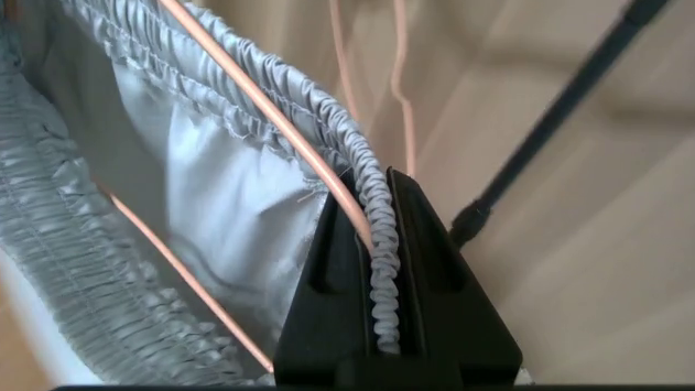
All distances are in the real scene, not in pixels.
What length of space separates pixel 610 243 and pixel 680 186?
14.4cm

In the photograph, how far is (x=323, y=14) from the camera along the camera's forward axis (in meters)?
0.544

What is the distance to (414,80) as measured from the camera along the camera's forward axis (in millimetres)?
580

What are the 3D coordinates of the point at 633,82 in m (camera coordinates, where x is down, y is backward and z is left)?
(-0.146, -0.452, -0.368)

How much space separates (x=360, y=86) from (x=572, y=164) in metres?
0.364

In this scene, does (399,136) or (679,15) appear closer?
(679,15)

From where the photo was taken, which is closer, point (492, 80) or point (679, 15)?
point (679, 15)

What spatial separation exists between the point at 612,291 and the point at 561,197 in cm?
25.9

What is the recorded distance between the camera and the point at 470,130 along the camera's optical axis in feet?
1.933

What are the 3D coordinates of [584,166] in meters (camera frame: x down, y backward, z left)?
(-0.045, -0.551, -0.369)

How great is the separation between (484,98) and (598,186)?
23.4 cm

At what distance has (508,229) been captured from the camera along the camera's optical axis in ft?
2.227

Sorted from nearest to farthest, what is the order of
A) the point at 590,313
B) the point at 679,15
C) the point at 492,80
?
the point at 679,15 → the point at 492,80 → the point at 590,313

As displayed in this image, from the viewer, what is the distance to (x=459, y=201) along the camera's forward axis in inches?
26.69

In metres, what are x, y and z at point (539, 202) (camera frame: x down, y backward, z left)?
(0.011, -0.617, -0.333)

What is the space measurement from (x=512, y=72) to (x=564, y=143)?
0.449 ft

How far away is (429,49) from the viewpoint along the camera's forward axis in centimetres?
54.2

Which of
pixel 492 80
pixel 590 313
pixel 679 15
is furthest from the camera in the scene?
pixel 590 313

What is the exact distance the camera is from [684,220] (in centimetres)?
55.1

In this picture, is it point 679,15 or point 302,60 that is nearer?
point 679,15

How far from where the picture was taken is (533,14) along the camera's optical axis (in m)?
0.445

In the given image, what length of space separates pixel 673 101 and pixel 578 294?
0.425 m

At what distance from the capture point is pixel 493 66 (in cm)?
51.2
